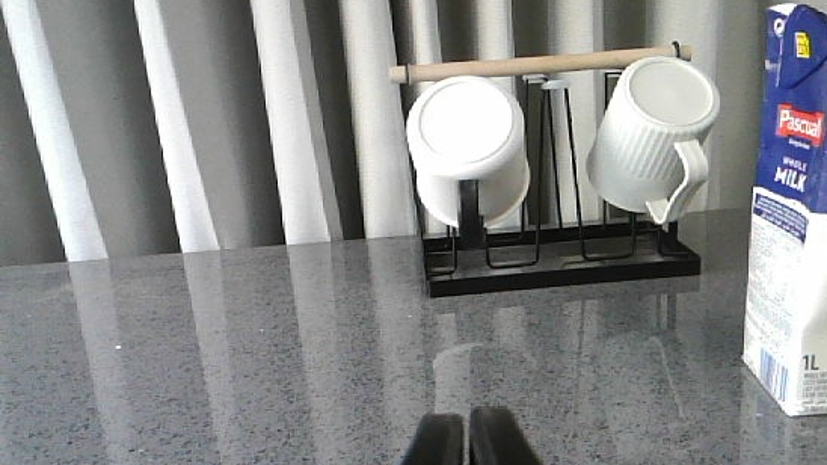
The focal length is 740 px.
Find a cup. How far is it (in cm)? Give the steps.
Pixel: (645, 162)
Edge pixels: (630, 210), (688, 64)
Apparent size = √((688 − 630)² + (210 − 64)²) = 157 px
Physical size ≈ 11.6 cm
Depth = focal length × physical size / apparent size = 740 × 11.6 / 157 = 54.7 cm
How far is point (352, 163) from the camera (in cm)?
76.3
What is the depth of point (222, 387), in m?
0.457
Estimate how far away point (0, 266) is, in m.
0.764
